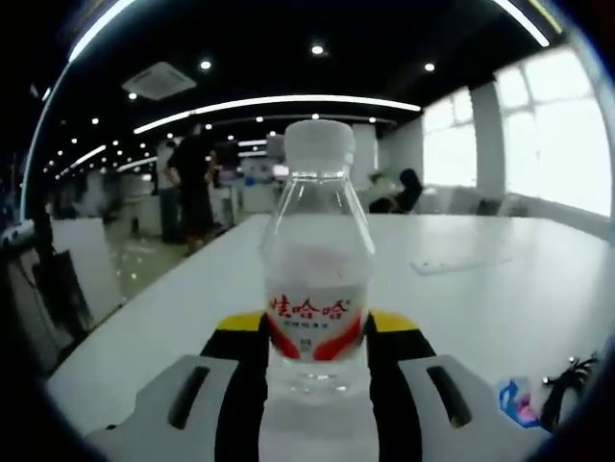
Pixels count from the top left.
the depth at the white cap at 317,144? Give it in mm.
78 millimetres

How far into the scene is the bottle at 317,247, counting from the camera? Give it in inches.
3.1 inches

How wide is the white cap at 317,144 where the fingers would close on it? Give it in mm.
30 millimetres

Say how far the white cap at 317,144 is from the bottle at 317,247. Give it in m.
0.041 metres

